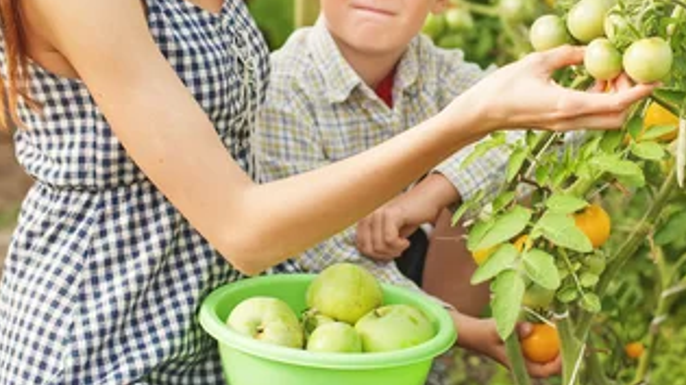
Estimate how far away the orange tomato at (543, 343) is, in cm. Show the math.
Edges: (540, 322), (540, 365)
True size ≈ 5.5 cm
Apparent size = 365 − 322 = 43 px
Focal length ≈ 1550 px
Depth = focal length × true size / apparent size = 1550 × 5.5 / 43 = 198.3 cm
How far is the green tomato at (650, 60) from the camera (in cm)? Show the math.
Edges: (621, 60), (673, 60)
True size ≈ 5.0 cm
Apparent size = 673 − 621 = 52 px
Depth = focal length × true size / apparent size = 1550 × 5.0 / 52 = 149.0 cm
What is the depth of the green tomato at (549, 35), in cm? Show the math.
Edges: (528, 36), (569, 36)
True size ≈ 4.4 cm
Apparent size = 569 − 528 = 41 px
Depth = focal length × true size / apparent size = 1550 × 4.4 / 41 = 166.3 cm
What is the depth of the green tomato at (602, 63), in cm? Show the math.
Edges: (602, 37), (602, 83)
True size ≈ 4.5 cm
Apparent size = 83 − 37 = 46 px
Depth = focal length × true size / apparent size = 1550 × 4.5 / 46 = 151.6 cm
